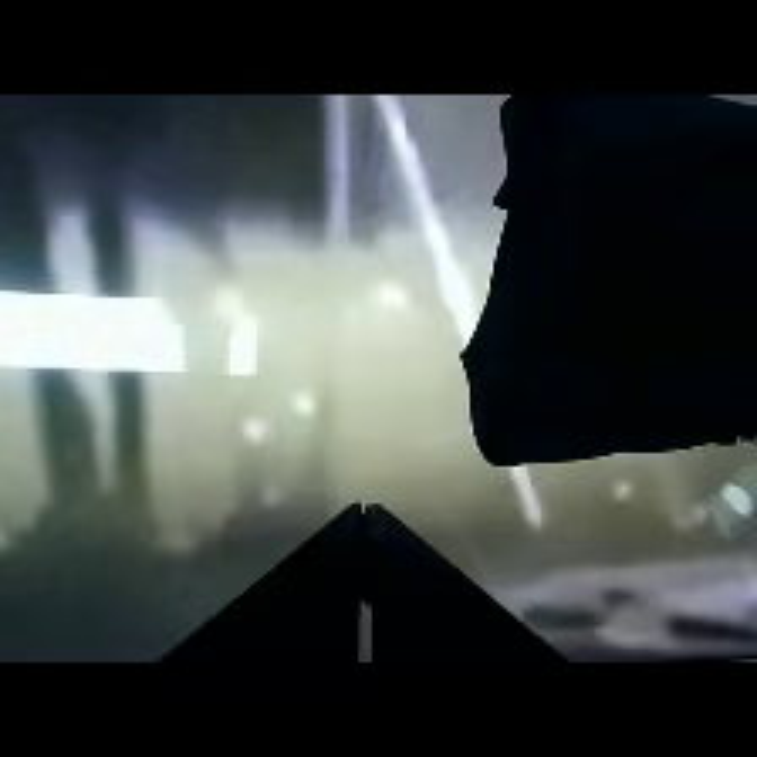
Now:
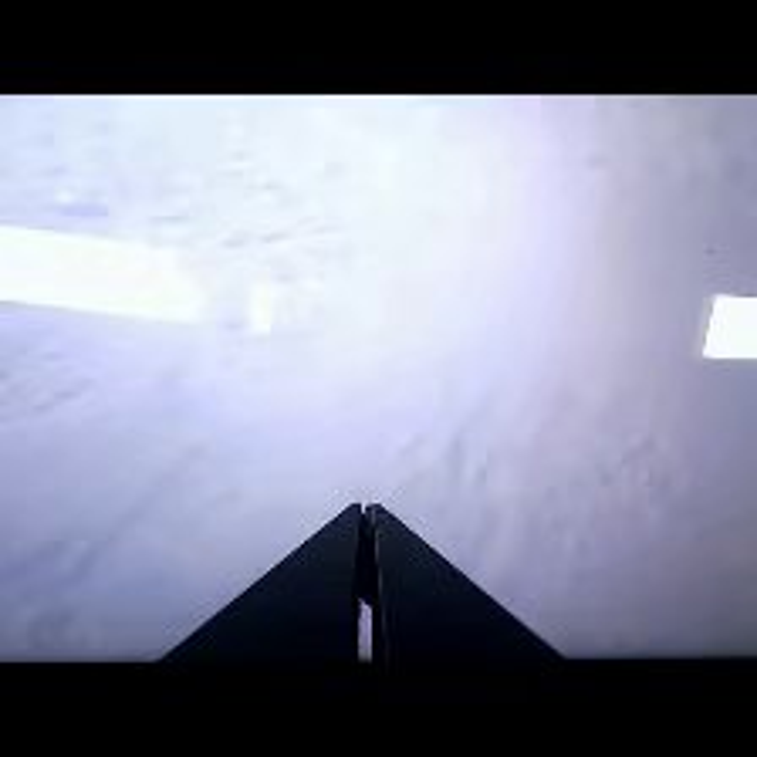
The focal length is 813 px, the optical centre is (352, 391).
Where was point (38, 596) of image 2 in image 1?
out of view
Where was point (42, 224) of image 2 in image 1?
out of view
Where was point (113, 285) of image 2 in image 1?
[39, 336]
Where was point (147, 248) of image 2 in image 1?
[69, 297]
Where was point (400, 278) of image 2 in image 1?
[323, 307]
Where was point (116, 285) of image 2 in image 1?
[42, 335]
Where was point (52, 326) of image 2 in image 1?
out of view
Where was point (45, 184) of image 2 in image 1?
out of view
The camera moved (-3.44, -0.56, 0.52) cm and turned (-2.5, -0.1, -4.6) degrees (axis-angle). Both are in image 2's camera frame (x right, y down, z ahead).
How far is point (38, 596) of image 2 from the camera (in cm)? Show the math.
Same point in image 1: out of view, so can't triangulate
Estimated depth ≈ 44.1 cm
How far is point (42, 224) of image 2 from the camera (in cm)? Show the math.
Same point in image 1: out of view, so can't triangulate
Estimated depth ≈ 38.2 cm
